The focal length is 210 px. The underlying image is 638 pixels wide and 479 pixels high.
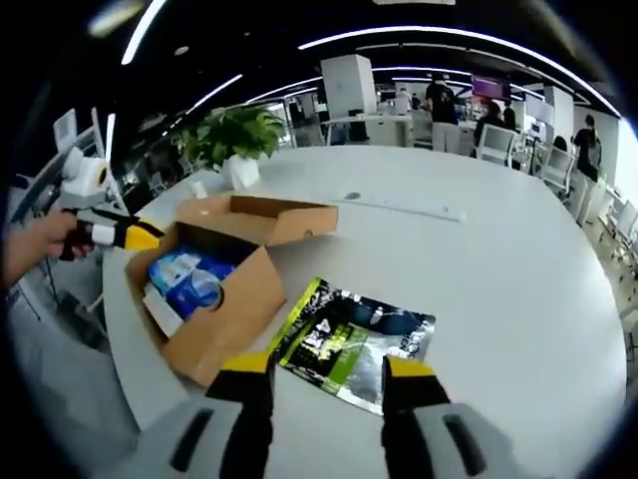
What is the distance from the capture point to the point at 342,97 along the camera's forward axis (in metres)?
4.240

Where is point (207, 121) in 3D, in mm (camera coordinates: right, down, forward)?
(-371, -420, 470)

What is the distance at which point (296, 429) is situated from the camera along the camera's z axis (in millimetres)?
143

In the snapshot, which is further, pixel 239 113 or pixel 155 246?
pixel 239 113

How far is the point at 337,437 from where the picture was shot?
0.437 feet

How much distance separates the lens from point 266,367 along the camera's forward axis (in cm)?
9.1

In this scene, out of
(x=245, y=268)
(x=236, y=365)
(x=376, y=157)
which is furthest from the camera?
(x=376, y=157)

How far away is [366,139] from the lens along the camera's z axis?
13.689 ft

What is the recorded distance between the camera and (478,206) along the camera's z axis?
0.374 m

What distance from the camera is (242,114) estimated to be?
0.532 m

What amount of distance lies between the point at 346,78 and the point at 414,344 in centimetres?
588.5

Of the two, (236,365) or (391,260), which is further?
(391,260)

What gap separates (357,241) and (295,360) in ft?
0.680

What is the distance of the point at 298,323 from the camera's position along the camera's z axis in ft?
0.759

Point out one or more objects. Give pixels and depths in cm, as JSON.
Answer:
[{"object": "white table", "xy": [498, 269], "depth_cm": 23.7}, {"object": "potted plant", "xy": [234, 140], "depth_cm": 55.5}, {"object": "green-and-silver pouch", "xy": [349, 339], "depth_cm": 20.7}]

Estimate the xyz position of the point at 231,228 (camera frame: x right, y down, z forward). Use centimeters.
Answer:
(-14.7, -4.4, 29.6)

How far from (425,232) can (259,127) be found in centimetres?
58.3

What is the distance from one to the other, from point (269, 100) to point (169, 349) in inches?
279.49
